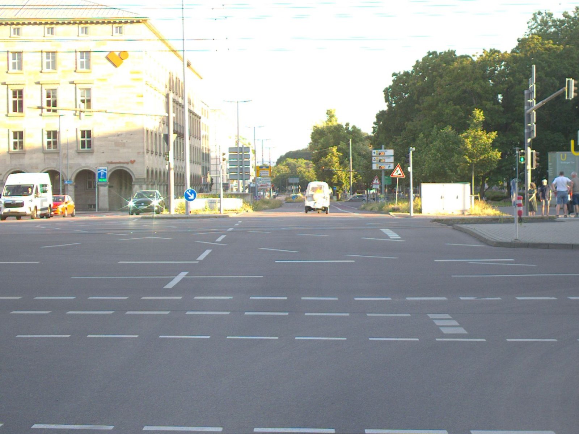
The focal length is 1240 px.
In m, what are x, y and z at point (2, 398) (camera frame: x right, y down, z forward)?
(-2.08, 1.30, 9.00)

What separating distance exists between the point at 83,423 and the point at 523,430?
114 inches

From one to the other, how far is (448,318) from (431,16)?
1009 inches

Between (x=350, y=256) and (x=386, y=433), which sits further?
(x=350, y=256)

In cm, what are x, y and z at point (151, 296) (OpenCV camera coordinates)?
(-187, 107, 1680)

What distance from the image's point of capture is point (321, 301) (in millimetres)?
16231

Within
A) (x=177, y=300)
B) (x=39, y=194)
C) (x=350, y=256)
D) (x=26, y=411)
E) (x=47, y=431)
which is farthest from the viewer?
(x=39, y=194)

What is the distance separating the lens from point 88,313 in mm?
14831

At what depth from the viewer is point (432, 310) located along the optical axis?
1521 cm

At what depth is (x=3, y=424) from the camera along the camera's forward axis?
812cm

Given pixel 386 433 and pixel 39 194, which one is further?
pixel 39 194

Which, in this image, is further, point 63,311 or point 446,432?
point 63,311

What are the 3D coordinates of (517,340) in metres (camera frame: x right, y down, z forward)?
(2.30, 1.24, 12.49)

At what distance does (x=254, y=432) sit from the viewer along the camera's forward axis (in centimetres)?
797

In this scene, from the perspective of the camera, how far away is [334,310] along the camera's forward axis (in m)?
15.2

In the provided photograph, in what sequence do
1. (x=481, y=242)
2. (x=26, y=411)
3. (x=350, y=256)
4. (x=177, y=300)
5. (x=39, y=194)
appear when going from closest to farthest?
(x=26, y=411), (x=177, y=300), (x=350, y=256), (x=481, y=242), (x=39, y=194)

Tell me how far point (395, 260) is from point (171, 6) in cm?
1518

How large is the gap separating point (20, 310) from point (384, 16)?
25372mm

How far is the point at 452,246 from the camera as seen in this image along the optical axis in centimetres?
2677

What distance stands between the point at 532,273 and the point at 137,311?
7.77 meters

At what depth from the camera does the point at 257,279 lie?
19.2 meters

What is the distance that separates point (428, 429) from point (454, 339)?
4545 millimetres

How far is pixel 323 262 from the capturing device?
22805mm
